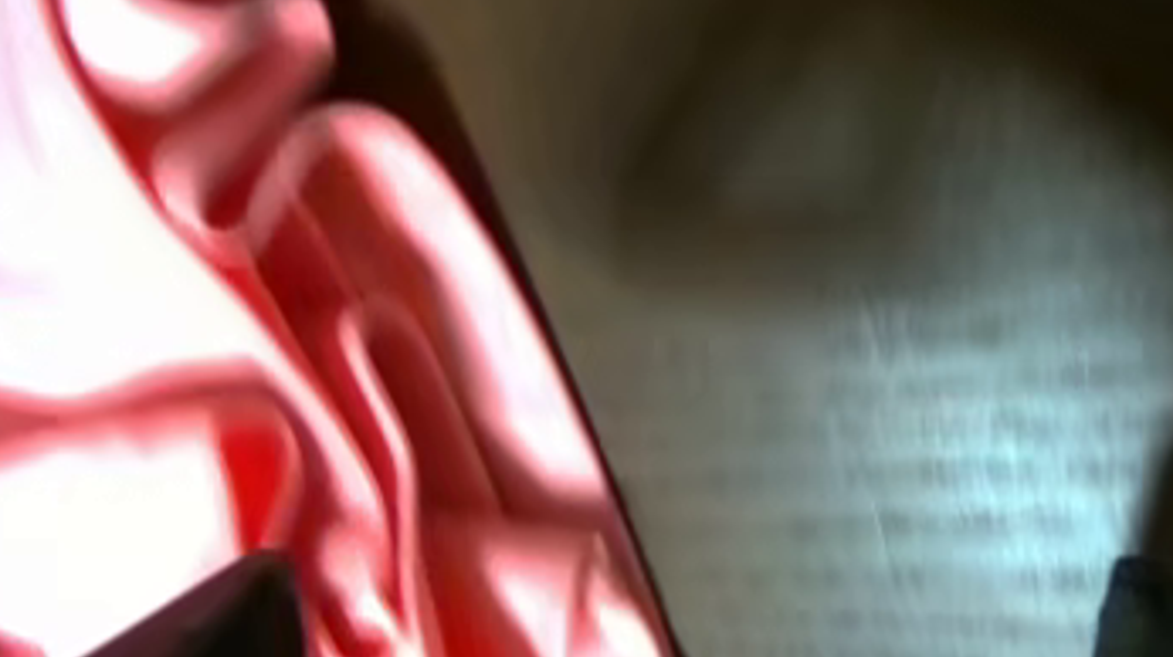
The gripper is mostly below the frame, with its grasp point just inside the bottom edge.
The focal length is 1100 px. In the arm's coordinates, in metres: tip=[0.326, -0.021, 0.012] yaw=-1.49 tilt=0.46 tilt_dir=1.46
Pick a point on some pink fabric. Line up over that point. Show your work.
Pink fabric: pixel (79, 326)
Going straight down, the gripper lands at: (810, 488)
Error right in the picture ≈ -0.098 m
Error up in the picture ≈ 0.005 m
Picture right, in the arm's axes = (cos(yaw), sin(yaw)) = (cos(-1.49), sin(-1.49)) = (0.081, -0.997)
Picture up, in the arm's axes = (-sin(yaw), cos(yaw)) = (0.997, 0.081)
Move = error right × picture right + error up × picture up = -0.098 × (0.081, -0.997) + 0.005 × (0.997, 0.081) = (-0.003, 0.098) m
Goal = tip + move = (0.326, -0.021) + (-0.003, 0.098) = (0.323, 0.077) m
Distance to move = √((-0.003)² + 0.098²) = 0.098 m
Lined up before moving (within 0.02 m)? 0.098 ≥ 0.02, so no
